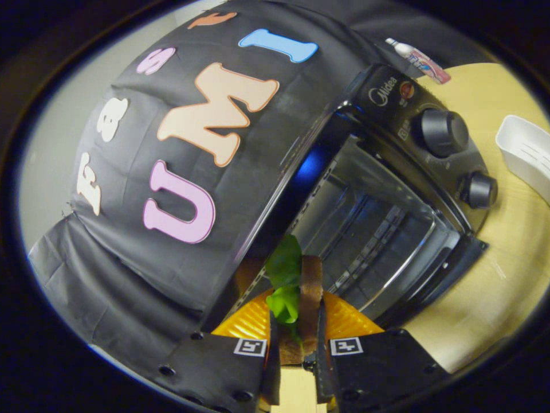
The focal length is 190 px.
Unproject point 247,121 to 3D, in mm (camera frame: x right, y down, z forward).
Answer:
(-94, -308, 536)

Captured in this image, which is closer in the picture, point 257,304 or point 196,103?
point 257,304

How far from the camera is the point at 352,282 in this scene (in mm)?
226

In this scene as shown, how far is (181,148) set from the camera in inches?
21.89

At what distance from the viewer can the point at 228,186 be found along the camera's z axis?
596mm

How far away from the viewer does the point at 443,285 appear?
98 mm

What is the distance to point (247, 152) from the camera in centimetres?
56.7

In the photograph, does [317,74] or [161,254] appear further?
[161,254]

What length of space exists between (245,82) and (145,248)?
0.84 meters

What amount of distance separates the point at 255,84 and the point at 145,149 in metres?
0.47

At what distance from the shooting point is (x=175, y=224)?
2.084 feet

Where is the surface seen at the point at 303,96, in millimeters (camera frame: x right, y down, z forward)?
(79, -419, 515)

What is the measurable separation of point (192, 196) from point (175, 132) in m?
0.27

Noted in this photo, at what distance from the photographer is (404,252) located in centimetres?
16.9

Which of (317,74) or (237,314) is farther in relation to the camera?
(317,74)

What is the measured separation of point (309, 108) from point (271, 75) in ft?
0.64

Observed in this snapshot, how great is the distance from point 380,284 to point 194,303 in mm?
894

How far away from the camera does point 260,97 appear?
513 millimetres

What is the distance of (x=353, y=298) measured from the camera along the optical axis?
20.7cm

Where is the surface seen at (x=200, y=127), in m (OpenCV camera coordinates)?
(-0.254, -0.297, 0.536)

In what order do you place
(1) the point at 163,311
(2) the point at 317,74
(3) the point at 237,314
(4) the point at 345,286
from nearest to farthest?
(3) the point at 237,314 < (4) the point at 345,286 < (2) the point at 317,74 < (1) the point at 163,311

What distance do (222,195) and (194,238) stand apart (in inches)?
8.74

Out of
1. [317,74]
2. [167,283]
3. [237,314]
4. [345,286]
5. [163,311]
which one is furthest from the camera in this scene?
[167,283]
